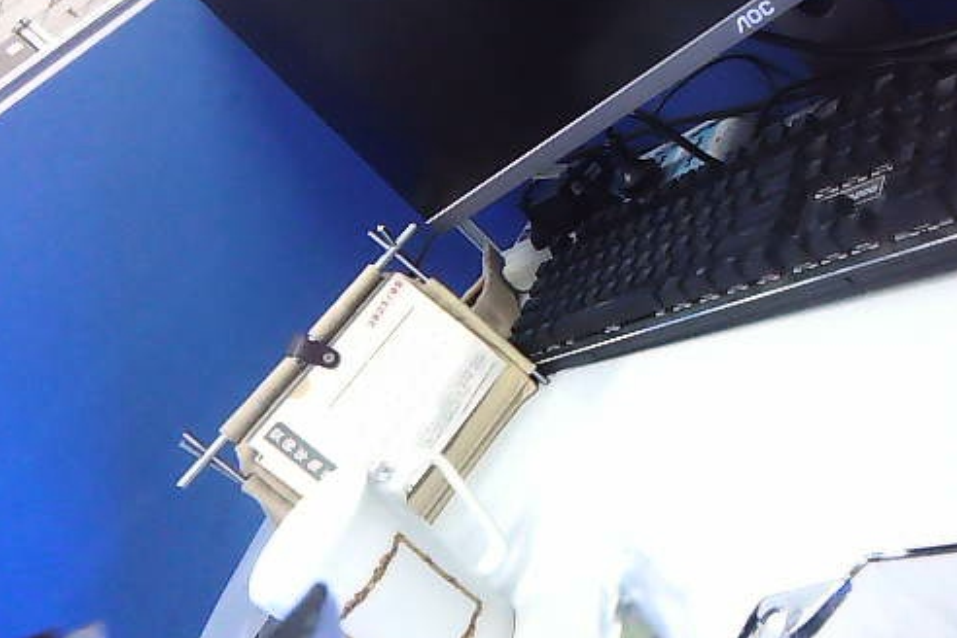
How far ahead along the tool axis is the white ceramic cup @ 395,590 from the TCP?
About 21.9 centimetres, forward only.

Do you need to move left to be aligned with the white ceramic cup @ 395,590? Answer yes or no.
yes

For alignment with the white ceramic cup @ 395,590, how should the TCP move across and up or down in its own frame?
It's 7.2 centimetres left and 28.8 centimetres down.

